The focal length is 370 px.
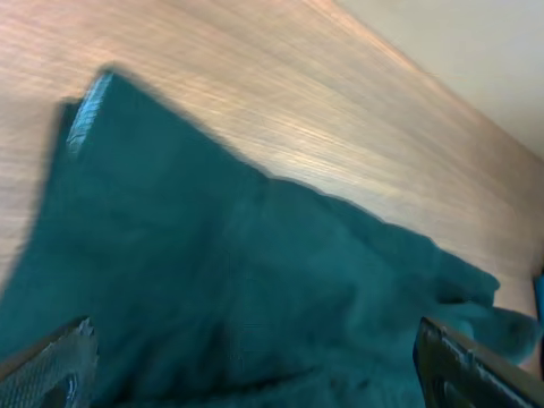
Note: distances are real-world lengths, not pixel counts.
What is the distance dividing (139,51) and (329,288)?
204 millimetres

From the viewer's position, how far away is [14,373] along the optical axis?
0.06 metres

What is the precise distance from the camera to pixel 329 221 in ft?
0.94

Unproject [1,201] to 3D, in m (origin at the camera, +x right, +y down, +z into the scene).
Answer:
(-0.121, -0.001, 0.158)

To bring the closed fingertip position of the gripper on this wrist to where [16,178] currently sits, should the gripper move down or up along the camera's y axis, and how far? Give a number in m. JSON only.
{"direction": "up", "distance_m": 0.046}

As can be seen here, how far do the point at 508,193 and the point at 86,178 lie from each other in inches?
25.34

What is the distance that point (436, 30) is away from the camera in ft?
1.29

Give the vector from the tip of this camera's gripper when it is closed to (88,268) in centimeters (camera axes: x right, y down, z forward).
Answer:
(-8.3, -0.3, 7.7)

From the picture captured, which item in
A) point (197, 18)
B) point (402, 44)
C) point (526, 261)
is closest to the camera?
point (197, 18)

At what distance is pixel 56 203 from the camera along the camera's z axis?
169 mm

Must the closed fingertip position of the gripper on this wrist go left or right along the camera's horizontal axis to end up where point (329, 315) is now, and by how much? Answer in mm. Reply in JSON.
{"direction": "right", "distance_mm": 47}

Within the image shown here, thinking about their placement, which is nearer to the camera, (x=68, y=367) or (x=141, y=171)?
(x=68, y=367)

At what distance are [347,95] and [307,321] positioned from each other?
0.21 meters

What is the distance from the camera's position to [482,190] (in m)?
0.54

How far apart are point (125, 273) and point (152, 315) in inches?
1.06

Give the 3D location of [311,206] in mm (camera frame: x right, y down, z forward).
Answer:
(29, 2, 278)

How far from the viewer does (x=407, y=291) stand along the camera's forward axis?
13.70 inches

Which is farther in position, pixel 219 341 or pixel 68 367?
pixel 219 341

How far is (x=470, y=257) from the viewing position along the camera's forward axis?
0.48 metres

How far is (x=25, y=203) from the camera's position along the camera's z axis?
164 mm

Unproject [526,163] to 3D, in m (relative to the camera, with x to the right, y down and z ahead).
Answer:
(0.476, -0.075, 0.700)

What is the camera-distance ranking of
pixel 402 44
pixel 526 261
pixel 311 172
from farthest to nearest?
pixel 526 261 > pixel 402 44 > pixel 311 172

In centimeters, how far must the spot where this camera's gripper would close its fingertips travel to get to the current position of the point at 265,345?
15.2

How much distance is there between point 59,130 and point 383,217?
282 mm

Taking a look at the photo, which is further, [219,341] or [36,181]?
[219,341]

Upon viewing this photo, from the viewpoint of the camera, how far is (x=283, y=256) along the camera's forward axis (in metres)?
0.25

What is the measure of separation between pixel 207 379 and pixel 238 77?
0.20m
